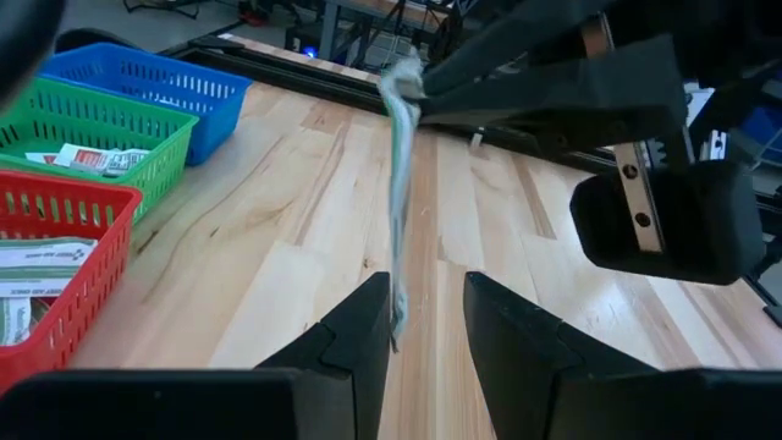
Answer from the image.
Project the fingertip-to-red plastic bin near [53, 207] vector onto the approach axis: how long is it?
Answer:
About 12 cm.
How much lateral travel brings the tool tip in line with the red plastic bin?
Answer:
21 cm left.
